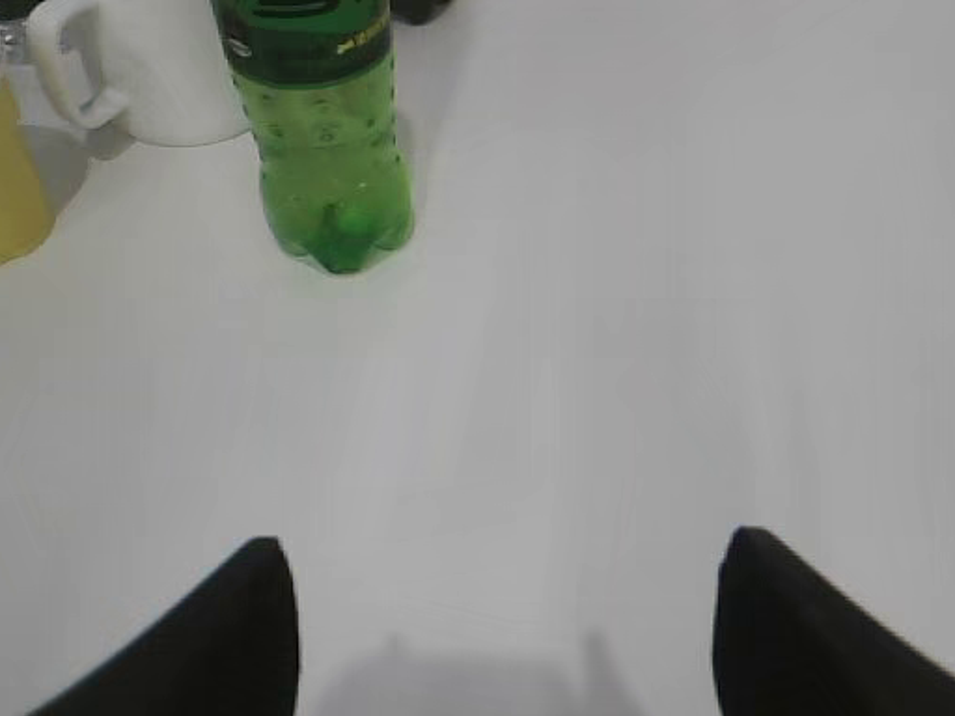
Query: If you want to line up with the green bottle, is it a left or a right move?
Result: left
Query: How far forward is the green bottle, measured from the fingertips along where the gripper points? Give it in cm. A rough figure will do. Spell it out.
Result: twenty-one centimetres
